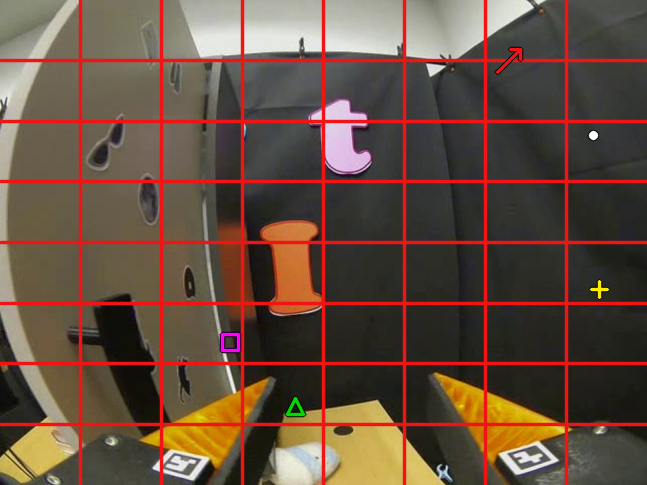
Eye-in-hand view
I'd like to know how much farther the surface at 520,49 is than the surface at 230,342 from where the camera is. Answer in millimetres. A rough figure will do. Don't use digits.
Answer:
two hundred thirty-six millimetres
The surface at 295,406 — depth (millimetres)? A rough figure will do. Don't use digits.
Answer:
one thousand fourteen millimetres
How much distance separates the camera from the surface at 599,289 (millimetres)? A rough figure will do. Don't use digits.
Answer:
five hundred forty-six millimetres
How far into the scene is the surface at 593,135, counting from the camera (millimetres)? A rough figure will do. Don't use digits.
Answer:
five hundred twenty-seven millimetres
